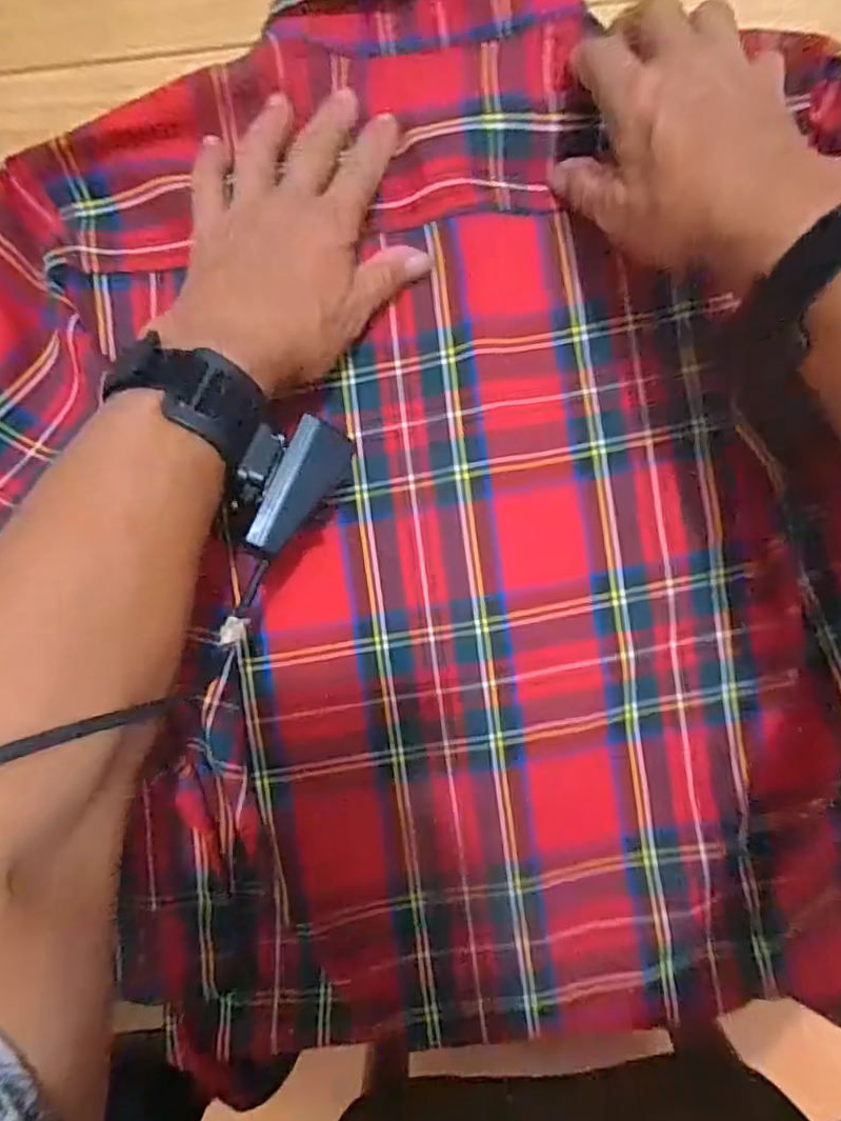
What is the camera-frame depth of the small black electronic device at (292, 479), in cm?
29.0
